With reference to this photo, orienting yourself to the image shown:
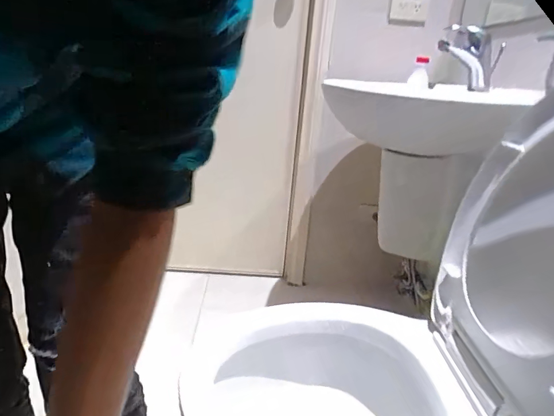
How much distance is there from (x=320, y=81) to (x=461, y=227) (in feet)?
2.41

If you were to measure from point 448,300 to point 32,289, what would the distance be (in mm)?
590

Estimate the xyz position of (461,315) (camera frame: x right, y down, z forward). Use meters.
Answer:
(0.278, 0.162, 0.555)

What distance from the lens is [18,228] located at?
1.440 feet

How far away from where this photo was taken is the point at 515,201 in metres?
0.60

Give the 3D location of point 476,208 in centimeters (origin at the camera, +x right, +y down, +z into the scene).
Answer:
(30.2, 0.0, 55.7)

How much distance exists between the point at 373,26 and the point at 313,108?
0.987 ft

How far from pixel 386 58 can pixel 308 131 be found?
316mm

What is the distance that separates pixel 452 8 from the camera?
40.75 inches

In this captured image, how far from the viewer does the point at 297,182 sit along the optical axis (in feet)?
4.32

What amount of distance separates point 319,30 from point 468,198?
779mm

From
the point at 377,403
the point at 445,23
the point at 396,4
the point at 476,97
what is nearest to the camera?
the point at 377,403

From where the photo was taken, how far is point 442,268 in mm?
626

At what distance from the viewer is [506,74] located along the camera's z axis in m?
0.72

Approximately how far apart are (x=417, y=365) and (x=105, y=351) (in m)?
0.48

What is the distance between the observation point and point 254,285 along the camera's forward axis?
4.568ft

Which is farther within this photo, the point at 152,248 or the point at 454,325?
the point at 454,325

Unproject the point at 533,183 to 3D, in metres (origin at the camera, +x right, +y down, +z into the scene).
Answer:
(0.372, -0.035, 0.535)

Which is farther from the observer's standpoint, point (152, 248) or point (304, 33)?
point (304, 33)

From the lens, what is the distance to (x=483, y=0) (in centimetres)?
99.2

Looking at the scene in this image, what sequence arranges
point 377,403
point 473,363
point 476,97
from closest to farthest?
point 473,363 < point 377,403 < point 476,97

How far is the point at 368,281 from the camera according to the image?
4.887 ft

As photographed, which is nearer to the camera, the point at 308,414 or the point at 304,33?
the point at 308,414
